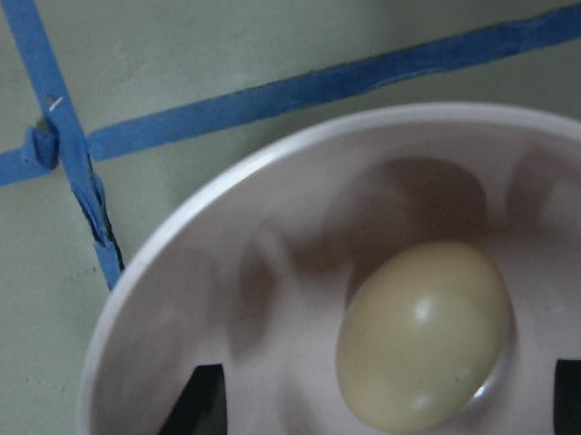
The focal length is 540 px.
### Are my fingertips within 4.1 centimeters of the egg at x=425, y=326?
Yes

